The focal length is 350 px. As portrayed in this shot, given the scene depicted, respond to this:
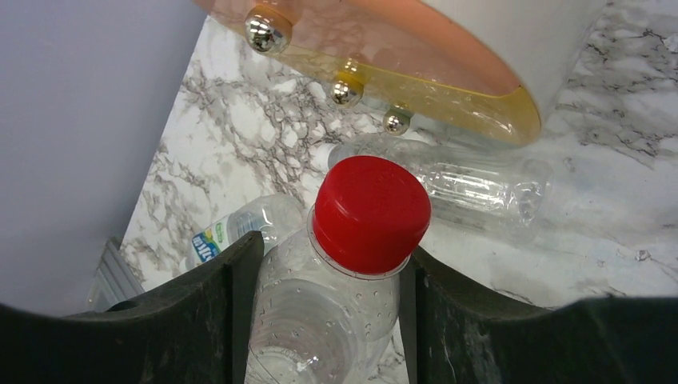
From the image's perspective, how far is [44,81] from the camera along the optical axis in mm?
501

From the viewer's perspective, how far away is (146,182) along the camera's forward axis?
0.630 m

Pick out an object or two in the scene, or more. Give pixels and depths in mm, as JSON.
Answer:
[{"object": "red cap", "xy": [369, 212], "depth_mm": 102}, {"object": "blue label", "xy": [205, 246], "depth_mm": 412}]

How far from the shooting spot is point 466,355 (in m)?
0.062

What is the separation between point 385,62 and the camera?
0.531ft

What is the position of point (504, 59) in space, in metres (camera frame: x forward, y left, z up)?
(0.120, -0.057, 0.047)

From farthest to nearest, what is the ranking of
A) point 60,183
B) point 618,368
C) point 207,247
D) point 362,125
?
point 60,183 → point 207,247 → point 362,125 → point 618,368

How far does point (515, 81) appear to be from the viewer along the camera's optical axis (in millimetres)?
130

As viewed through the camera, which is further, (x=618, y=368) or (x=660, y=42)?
(x=660, y=42)

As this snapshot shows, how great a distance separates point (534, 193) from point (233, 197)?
0.378 m

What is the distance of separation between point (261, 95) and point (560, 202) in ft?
1.239

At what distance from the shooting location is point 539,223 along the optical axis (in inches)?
10.89

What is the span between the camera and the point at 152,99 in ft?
2.021

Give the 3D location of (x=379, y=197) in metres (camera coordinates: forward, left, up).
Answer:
(0.106, -0.012, -0.001)

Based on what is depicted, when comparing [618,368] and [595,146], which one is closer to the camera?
[618,368]

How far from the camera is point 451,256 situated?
313 millimetres

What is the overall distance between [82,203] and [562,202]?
723 mm

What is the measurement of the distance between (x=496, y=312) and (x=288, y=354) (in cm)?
8.1
